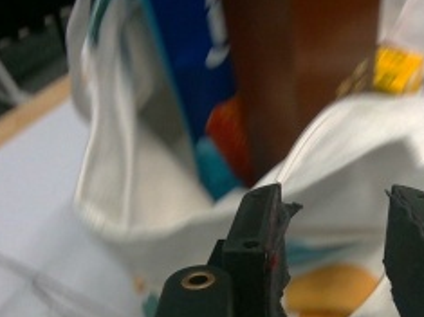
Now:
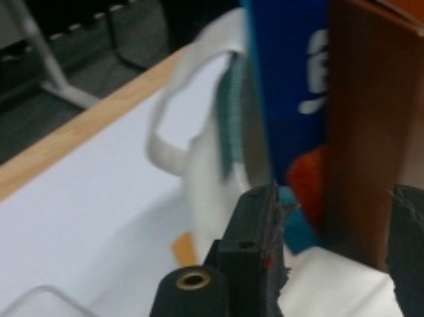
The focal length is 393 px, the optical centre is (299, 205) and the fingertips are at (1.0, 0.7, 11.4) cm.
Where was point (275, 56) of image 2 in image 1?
[171, 8]
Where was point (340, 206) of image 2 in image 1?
[260, 155]
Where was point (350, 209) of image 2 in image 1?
[268, 156]
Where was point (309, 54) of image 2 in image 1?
[208, 6]
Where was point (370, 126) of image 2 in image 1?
[276, 78]
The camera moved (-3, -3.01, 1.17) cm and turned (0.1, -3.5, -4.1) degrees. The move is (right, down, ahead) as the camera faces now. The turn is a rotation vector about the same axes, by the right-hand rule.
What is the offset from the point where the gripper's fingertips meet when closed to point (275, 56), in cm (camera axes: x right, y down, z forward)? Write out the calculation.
Same point in image 1: (171, 8)
Lens distortion: small
With the camera's turn undone = (171, 8) rotated by (-0.1, 3.5, 4.1) degrees = (211, 4)
Parallax in x = 211 − 275 = -64 px
Pixels from centre = 211 − 299 = -88 px
Depth = (focal length × move right − pixels from centre × move ahead) ÷ parallax = (393 × (-3) − (-88) × 1.17) ÷ (-64) = (-1179 − (-102.96)) ÷ (-64) = -1076.04 ÷ (-64) = 16.8 cm
Right of the camera = (x − centre x) × depth ÷ focal length = (275 − 299) × 16.8 ÷ 393 = -1.0 cm
Down from the camera = (y − centre y) × depth ÷ focal length = (56 − 205) × 16.8 ÷ 393 = -6.4 cm
From the fingertips = (right, down, depth) − fingertips = (-1.0, -6.4, 16.8) − (1.0, 0.7, 11.4) = (-2.0, -7.1, 5.4) cm
Would the fingertips close on that exact spot? no
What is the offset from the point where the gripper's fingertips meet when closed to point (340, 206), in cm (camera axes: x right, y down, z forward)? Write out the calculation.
Same point in image 1: (260, 155)
Lens distortion: small
With the camera's turn undone = (260, 155) rotated by (-0.1, 3.5, 4.1) degrees = (288, 154)
Parallax in x = 288 − 340 = -52 px
Pixels from centre = 288 − 299 = -11 px
Depth = (focal length × move right − pixels from centre × move ahead) ÷ parallax = (393 × (-3) − (-11) × 1.17) ÷ (-52) = (-1179 − (-12.87)) ÷ (-52) = -1166.13 ÷ (-52) = 22.4 cm
Right of the camera = (x − centre x) × depth ÷ focal length = (340 − 299) × 22.4 ÷ 393 = 2.3 cm
Down from the camera = (y − centre y) × depth ÷ focal length = (206 − 205) × 22.4 ÷ 393 = 0.1 cm
From the fingertips = (right, down, depth) − fingertips = (2.3, 0.1, 22.4) − (1.0, 0.7, 11.4) = (1.3, -0.6, 11.0) cm
Would the fingertips close on that exact spot? no
